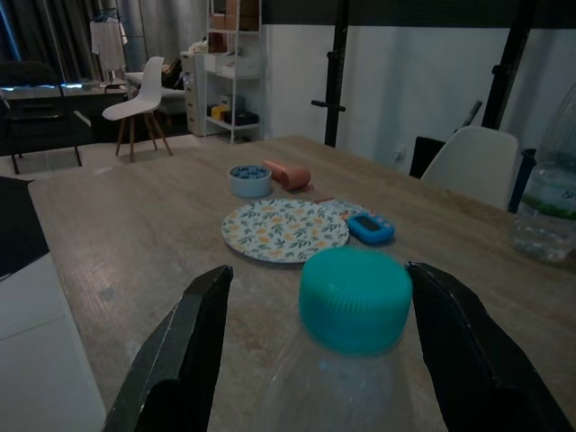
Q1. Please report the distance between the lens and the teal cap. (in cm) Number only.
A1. 9.0

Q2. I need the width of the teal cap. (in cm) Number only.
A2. 2.9

